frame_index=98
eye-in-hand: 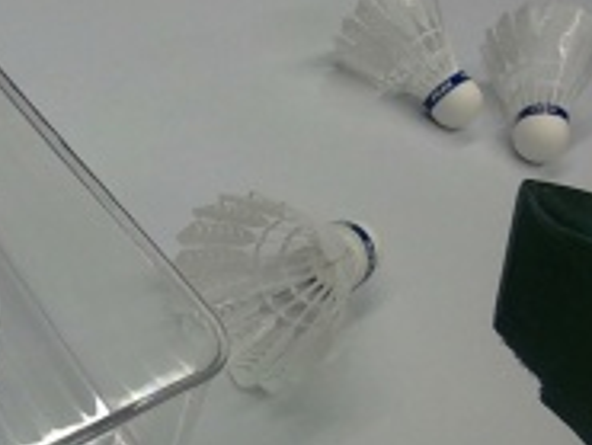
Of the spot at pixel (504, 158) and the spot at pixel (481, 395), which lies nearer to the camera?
The spot at pixel (481, 395) is the nearer one.
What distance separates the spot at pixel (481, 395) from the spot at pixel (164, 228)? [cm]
About 13.2 cm.
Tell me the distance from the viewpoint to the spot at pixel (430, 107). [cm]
That's 37.6 cm.
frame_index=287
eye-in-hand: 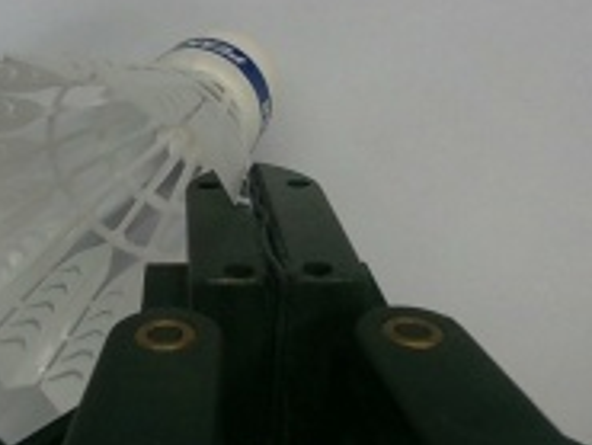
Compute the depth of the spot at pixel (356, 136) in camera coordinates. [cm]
Somewhere near 16.7 cm.
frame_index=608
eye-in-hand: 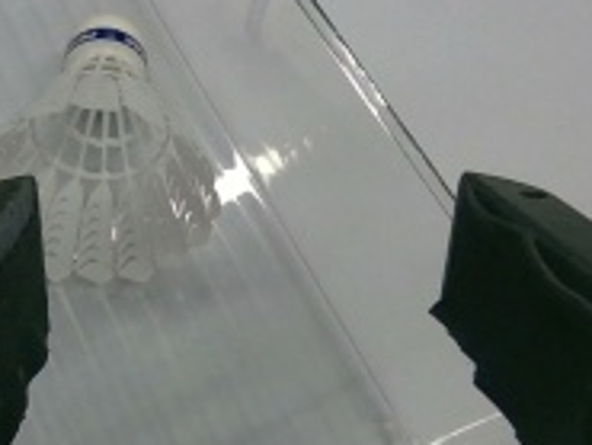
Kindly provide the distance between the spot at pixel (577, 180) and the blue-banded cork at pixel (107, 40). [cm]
Estimated: 16.8 cm.
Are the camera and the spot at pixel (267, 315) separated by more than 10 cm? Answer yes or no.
Yes
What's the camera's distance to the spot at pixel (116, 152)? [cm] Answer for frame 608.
Depth: 20.9 cm.
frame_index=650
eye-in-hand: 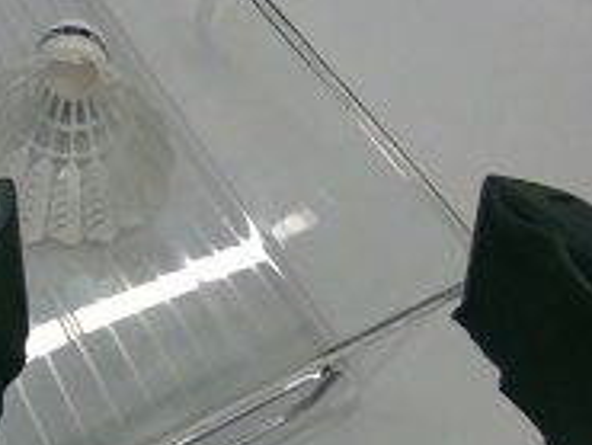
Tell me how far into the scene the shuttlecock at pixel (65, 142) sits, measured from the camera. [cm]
23.2 cm, roughly.
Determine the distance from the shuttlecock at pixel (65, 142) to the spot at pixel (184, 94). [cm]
Best guess: 5.4 cm.
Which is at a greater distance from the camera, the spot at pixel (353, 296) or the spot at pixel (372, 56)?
The farther one is the spot at pixel (372, 56).
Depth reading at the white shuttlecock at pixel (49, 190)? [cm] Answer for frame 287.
Roughly 13.8 cm.
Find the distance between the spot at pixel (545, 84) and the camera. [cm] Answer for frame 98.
I'd say 37.9 cm.
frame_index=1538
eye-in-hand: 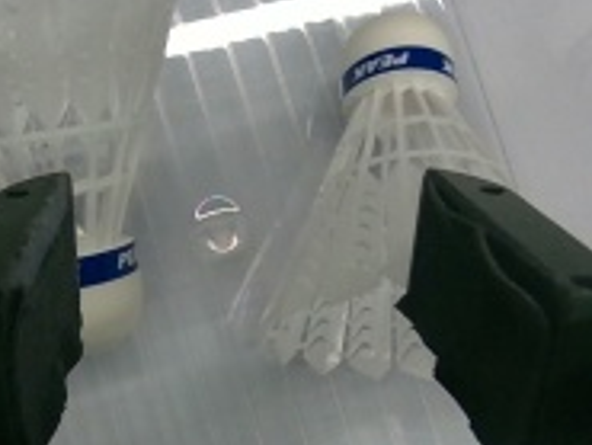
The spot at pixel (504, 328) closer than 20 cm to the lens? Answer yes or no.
Yes
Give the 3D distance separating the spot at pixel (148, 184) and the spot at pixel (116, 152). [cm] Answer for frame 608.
roughly 1.4 cm
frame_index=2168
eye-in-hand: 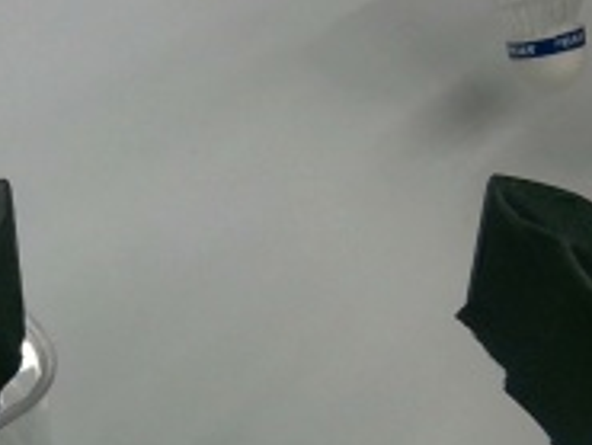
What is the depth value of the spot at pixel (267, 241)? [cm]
25.0 cm or so.
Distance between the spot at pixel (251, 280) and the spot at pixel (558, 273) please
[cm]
Estimated: 15.8 cm.
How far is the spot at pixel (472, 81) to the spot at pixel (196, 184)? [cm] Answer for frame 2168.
Roughly 15.0 cm.
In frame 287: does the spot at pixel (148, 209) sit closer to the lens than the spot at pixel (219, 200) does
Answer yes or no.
No
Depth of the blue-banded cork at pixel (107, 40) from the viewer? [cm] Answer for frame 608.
The camera is 20.0 cm from the blue-banded cork at pixel (107, 40).
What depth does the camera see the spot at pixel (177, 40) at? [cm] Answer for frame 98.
Maybe 38.3 cm.
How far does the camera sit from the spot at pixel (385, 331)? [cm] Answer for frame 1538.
I'd estimate 16.8 cm.
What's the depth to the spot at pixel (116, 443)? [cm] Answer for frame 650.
Depth: 18.6 cm.
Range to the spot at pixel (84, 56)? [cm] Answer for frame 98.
34.8 cm.
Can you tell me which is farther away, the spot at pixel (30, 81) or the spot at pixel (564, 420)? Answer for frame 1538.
Farther: the spot at pixel (30, 81)
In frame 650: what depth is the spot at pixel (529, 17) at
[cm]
Depth: 34.4 cm.
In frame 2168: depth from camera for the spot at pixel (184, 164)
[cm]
Its depth is about 26.3 cm.
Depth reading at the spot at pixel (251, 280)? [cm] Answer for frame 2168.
23.8 cm, roughly.
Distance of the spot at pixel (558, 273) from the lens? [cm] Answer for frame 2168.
Its depth is about 8.9 cm.
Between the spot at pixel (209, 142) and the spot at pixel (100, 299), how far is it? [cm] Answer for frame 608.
Close to 6.5 cm.
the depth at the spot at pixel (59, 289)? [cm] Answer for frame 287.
Estimated at 13.4 cm.
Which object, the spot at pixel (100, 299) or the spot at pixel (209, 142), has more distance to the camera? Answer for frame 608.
The spot at pixel (209, 142) is farther.
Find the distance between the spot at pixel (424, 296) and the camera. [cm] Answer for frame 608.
Roughly 22.4 cm.
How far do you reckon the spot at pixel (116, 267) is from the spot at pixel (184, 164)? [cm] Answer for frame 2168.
Looks like 5.4 cm.
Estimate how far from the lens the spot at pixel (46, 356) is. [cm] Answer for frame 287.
About 13.0 cm.
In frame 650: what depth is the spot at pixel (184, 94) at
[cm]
Depth: 26.6 cm.
